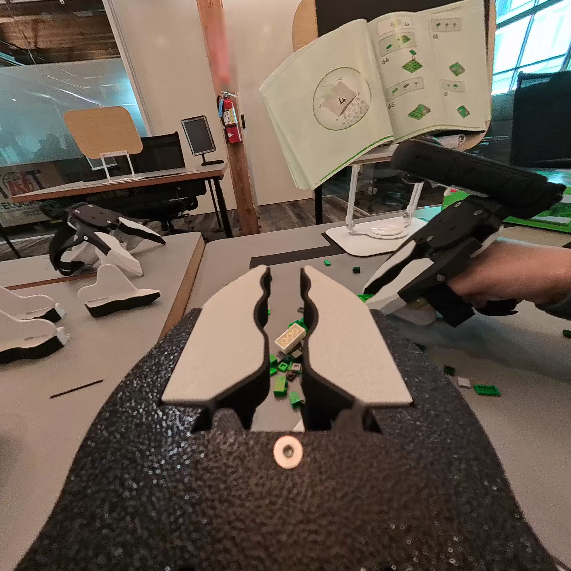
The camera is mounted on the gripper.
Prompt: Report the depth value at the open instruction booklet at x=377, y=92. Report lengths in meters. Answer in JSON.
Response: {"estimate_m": 0.353}

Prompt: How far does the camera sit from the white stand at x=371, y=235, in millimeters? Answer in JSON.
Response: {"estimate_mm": 497}

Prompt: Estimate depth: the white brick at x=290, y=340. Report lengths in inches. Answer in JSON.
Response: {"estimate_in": 10.0}

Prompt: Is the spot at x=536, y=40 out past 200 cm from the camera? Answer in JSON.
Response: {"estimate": true}

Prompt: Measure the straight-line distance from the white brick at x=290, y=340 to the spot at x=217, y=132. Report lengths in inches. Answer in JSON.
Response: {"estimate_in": 147.1}

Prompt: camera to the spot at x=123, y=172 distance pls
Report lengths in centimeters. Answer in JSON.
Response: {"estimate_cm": 206.5}

